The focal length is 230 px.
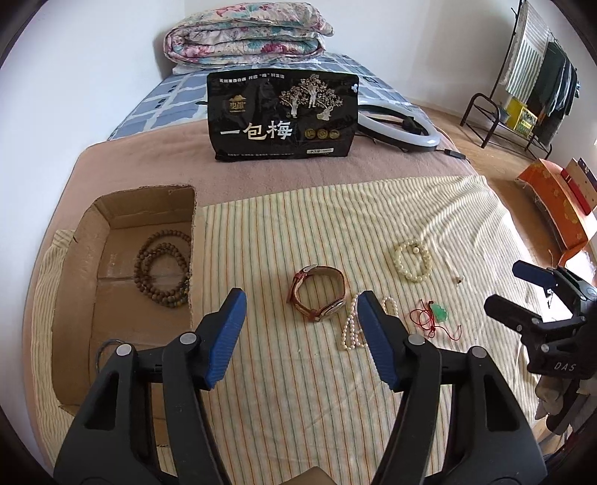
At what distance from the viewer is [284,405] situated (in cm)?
17.3

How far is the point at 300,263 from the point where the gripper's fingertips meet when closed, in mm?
131

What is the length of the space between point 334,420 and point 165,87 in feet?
3.590

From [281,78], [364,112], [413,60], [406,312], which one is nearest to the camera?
[406,312]

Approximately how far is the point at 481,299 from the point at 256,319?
0.305 meters

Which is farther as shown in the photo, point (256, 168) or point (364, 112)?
point (364, 112)

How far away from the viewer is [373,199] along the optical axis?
1.073 feet

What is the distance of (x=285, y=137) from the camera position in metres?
0.342

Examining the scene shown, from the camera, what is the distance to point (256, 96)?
29.6cm

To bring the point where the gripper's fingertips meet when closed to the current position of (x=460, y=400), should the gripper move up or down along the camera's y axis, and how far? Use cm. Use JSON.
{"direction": "down", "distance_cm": 2.3}

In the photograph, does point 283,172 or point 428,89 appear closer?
point 283,172

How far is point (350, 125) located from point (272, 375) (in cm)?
36.1

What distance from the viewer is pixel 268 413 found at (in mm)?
166

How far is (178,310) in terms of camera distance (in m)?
0.211

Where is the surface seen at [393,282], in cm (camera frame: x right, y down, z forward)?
(11.1, 5.6, 25.4)

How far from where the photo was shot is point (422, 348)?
0.217 ft

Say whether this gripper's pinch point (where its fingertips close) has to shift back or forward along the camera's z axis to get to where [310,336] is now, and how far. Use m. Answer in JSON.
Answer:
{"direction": "forward", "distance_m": 0.084}

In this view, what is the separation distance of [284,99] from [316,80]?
59 millimetres

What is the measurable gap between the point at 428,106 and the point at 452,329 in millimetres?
2031

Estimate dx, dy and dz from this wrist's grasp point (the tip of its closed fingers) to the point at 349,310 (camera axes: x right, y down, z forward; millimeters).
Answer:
(53, 45, 101)

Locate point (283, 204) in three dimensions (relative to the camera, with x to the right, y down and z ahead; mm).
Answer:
(-23, -41, 308)

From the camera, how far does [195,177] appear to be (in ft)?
1.099

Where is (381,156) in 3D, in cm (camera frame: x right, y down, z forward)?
(15.7, -15.1, 40.5)

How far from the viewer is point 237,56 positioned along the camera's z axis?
76.5 centimetres

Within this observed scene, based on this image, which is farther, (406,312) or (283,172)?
(283,172)

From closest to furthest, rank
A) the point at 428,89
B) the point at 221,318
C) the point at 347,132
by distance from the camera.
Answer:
the point at 221,318, the point at 347,132, the point at 428,89

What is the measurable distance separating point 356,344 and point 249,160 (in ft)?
1.044
